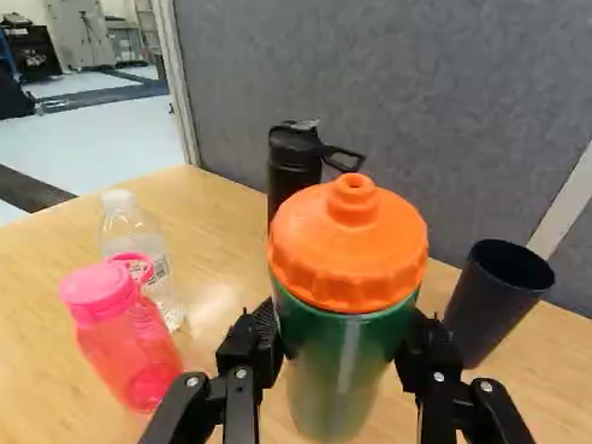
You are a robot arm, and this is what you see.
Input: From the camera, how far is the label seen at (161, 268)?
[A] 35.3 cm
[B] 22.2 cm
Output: A
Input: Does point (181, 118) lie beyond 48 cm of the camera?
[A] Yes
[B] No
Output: A
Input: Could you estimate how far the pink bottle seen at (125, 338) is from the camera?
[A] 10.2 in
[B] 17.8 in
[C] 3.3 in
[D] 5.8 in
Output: A
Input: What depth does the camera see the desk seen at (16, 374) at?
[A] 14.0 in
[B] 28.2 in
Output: A
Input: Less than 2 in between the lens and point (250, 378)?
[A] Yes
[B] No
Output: B
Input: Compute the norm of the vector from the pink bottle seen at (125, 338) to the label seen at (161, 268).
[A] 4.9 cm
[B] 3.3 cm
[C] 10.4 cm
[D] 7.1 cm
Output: C
